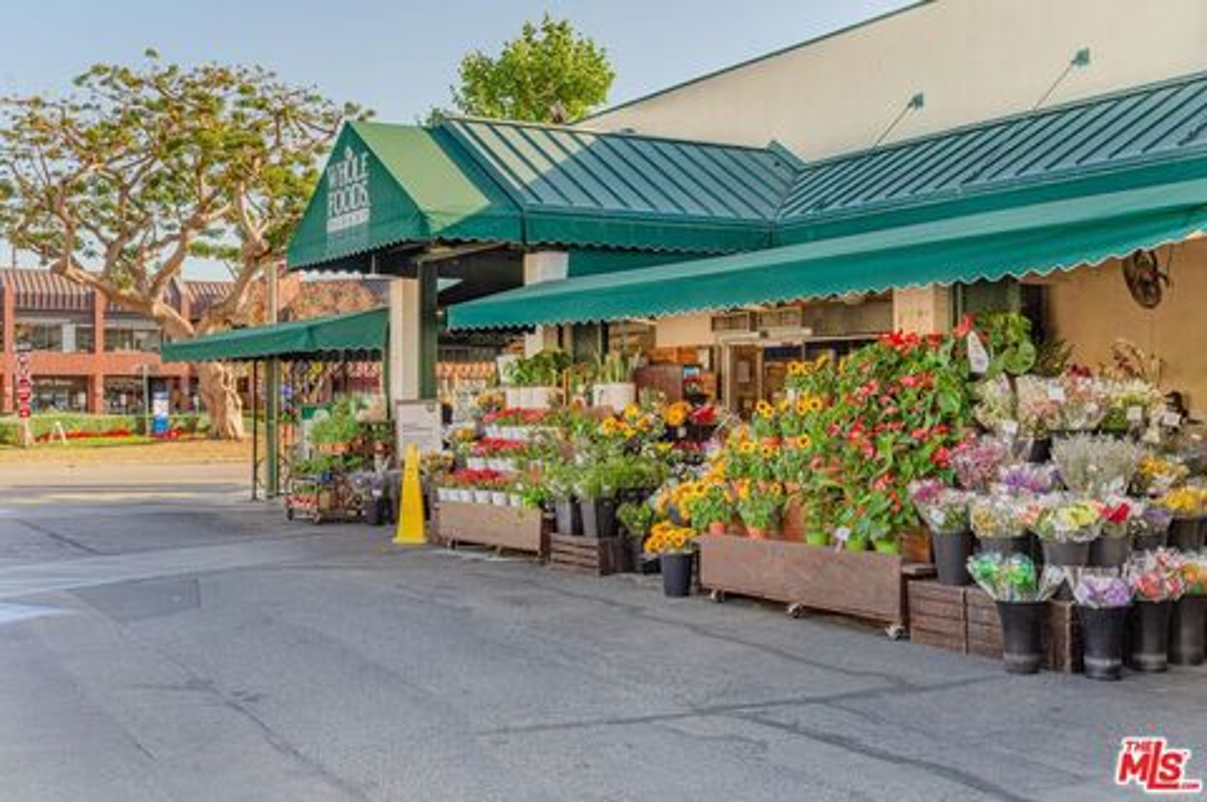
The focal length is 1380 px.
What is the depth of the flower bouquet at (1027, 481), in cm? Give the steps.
Edges: (996, 483), (1059, 481)
Actual size ≈ 39.9 cm
Size in the image = √((1059 - 996)² + (483 - 481)²) = 63 px
Distance = focal length × actual size / size in the image = 1380 × 39.9 / 63 = 874.0 cm
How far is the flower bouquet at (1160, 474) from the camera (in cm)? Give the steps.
Edges: (1133, 474), (1189, 474)
Actual size ≈ 36.0 cm
Size in the image = 1189 - 1133 = 56 px
Distance = focal length × actual size / size in the image = 1380 × 36.0 / 56 = 887.1 cm
